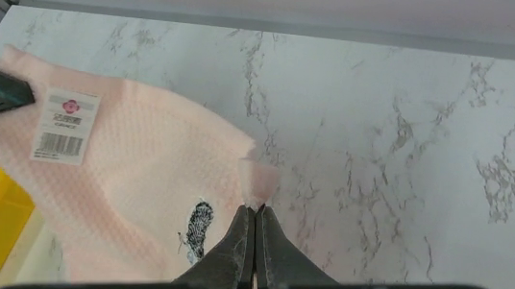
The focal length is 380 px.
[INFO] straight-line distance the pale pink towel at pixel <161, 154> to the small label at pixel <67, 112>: 6.5 cm
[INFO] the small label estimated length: 4.3 cm
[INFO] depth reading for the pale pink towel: 20.5 cm
